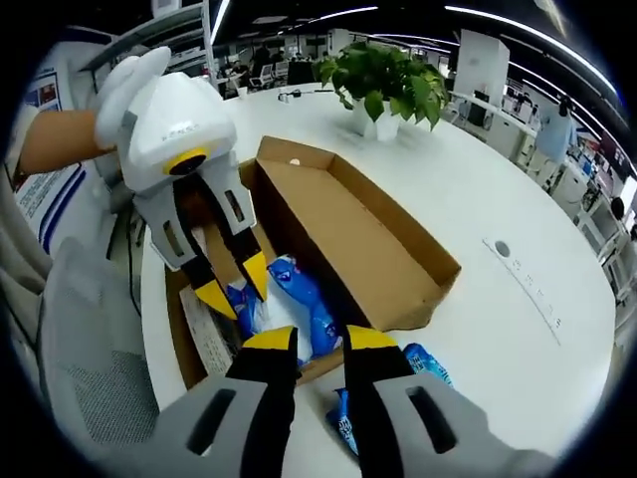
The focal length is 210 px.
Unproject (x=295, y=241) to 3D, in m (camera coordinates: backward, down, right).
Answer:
(-0.235, 0.007, -0.028)

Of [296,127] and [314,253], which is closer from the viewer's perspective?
[314,253]

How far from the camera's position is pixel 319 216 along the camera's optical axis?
0.776ft

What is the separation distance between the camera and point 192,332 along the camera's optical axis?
0.509 ft

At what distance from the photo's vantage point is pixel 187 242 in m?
0.131

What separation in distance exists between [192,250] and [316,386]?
17.8 cm

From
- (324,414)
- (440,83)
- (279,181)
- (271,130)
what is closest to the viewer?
(324,414)

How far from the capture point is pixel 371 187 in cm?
31.6

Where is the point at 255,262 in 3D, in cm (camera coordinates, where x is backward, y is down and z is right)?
(-16.6, 2.2, -5.3)

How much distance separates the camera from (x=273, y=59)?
3822 millimetres

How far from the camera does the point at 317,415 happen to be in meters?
0.155

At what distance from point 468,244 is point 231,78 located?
5.615 meters

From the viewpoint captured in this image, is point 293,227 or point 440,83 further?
point 440,83

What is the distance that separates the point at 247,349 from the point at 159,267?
308mm

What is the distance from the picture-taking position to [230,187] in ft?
0.482

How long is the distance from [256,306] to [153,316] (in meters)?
0.193

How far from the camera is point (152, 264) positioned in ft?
0.918

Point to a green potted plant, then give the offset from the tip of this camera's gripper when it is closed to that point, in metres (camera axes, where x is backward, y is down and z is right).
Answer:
(383, 84), offset (-0.256, -0.412, 0.140)
